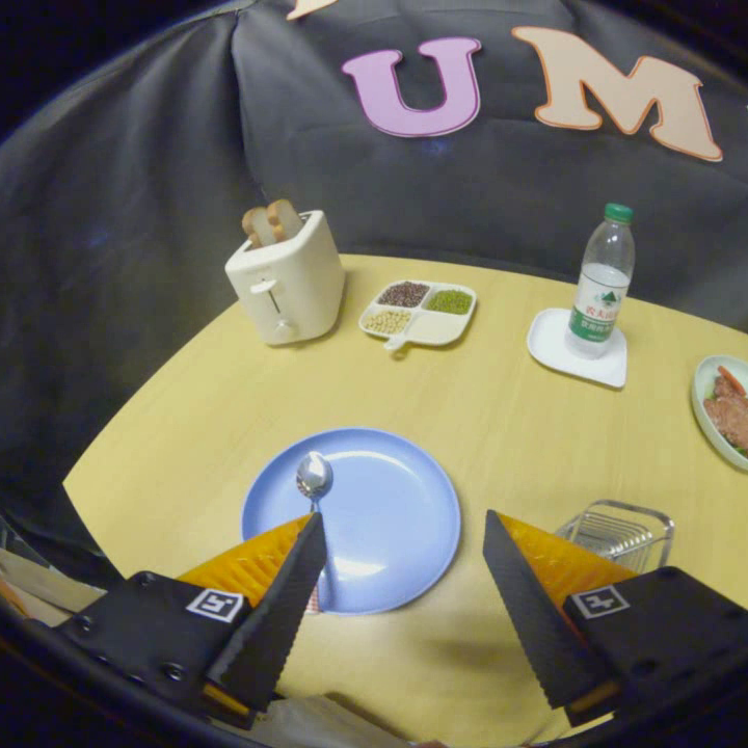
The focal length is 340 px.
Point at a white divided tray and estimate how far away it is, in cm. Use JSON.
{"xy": [434, 328], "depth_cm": 47.3}
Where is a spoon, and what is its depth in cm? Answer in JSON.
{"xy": [315, 469], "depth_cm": 33.2}
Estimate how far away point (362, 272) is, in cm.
64.7
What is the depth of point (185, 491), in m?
0.34
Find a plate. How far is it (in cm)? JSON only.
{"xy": [389, 505], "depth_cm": 30.3}
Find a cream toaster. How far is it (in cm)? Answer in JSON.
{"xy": [287, 273], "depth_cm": 40.7}
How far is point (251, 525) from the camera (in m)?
0.28
